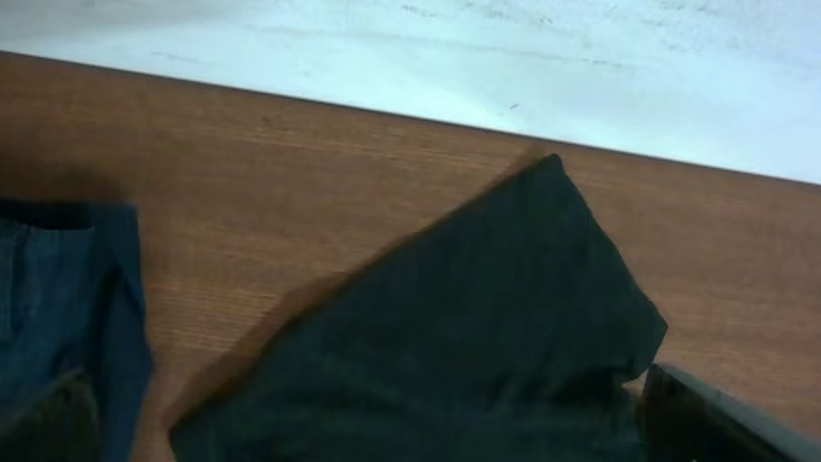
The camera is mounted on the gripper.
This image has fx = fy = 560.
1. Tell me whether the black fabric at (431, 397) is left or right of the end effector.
right
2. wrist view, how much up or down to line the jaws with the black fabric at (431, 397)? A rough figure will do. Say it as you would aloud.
down sixteen centimetres
